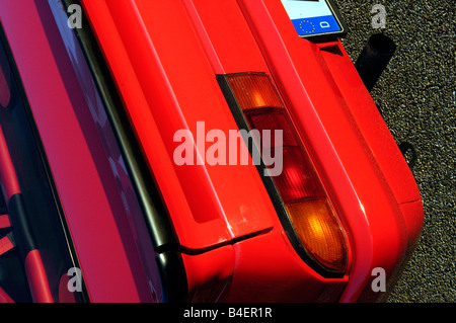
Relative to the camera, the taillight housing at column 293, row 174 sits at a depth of 1.09 meters.
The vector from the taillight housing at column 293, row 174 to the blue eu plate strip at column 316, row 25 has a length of 0.38 meters.
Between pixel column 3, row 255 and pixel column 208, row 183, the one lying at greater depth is pixel column 3, row 255.
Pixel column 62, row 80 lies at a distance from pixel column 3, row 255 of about 0.44 meters.
